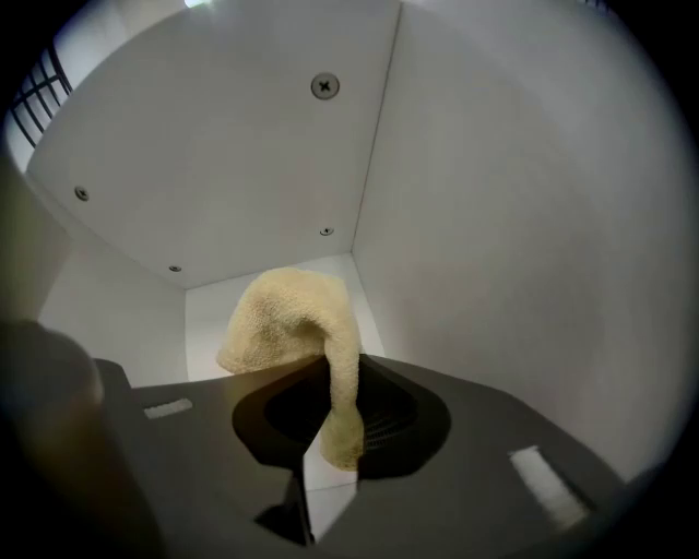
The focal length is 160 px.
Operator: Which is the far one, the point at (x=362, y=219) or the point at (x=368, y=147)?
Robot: the point at (x=362, y=219)
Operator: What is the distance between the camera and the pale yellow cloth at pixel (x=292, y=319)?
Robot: 8.5 cm
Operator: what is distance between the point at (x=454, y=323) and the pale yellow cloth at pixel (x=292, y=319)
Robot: 8.3 cm
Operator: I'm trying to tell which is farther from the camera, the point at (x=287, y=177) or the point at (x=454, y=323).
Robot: the point at (x=287, y=177)
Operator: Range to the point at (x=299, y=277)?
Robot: 9.4 cm
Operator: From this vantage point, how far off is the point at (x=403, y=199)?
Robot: 8.7 cm
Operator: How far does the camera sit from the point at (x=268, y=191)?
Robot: 10.7 cm
